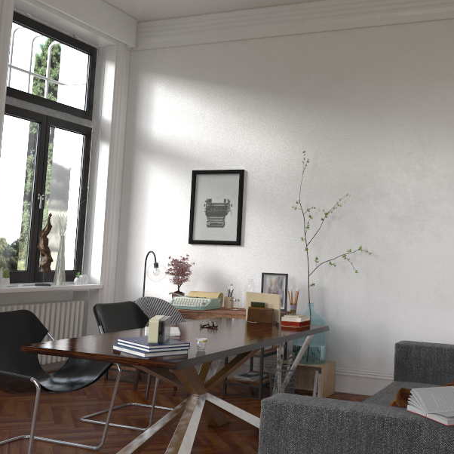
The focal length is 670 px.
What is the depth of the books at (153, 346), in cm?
363.9
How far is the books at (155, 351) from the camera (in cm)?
363.3
